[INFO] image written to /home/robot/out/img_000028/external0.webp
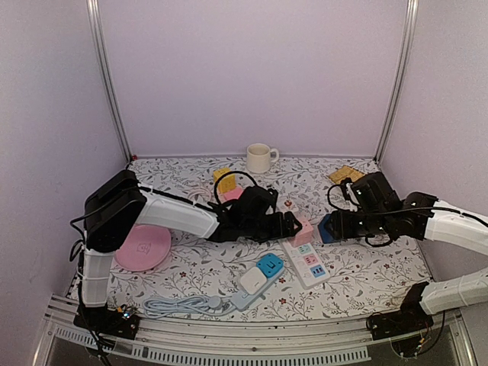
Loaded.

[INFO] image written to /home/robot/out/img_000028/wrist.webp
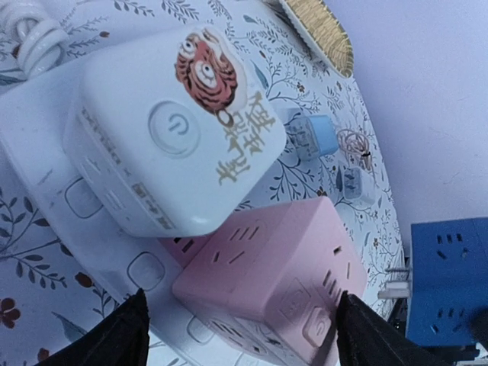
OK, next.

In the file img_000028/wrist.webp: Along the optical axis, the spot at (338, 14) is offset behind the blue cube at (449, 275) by 37 cm.
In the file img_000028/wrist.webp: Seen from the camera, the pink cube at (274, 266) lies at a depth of 8 cm.
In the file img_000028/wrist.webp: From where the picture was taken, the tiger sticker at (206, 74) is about 7 cm away.
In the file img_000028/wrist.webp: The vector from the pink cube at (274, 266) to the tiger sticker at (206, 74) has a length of 6 cm.
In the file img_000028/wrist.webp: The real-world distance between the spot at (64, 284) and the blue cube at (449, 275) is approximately 19 cm.
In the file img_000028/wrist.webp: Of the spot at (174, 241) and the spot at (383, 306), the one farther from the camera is the spot at (383, 306).
